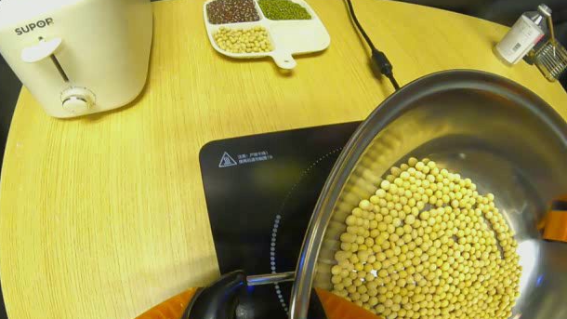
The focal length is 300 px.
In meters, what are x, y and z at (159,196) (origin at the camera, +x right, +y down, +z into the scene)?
(-0.111, 0.038, 0.248)

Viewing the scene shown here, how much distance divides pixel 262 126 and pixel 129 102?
151mm

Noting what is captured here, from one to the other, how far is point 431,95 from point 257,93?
0.21 m

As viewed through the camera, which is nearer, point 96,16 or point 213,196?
point 96,16

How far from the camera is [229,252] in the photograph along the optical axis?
0.22m

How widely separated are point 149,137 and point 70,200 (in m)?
0.11

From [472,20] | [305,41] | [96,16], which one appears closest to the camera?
[96,16]

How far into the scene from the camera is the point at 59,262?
200 millimetres

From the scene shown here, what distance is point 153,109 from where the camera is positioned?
0.29 metres

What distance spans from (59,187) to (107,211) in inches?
2.62

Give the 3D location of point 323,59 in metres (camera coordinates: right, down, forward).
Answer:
(0.052, -0.145, 0.358)

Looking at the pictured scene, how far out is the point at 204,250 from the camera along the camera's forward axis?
0.764 ft

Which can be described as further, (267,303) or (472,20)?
(472,20)

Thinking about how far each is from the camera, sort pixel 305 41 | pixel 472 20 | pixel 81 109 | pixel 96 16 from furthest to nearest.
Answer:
pixel 472 20
pixel 305 41
pixel 81 109
pixel 96 16

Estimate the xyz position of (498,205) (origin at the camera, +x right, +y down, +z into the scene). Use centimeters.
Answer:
(19.2, 4.3, 21.0)

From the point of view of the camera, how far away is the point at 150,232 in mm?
232

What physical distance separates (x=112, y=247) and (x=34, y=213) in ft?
0.33

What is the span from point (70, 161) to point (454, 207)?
1.180 ft

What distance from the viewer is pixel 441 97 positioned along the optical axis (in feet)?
0.51

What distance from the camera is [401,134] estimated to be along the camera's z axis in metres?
0.17

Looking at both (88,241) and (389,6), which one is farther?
(389,6)

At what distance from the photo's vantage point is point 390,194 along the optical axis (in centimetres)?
20.0

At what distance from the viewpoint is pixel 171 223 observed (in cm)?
23.9
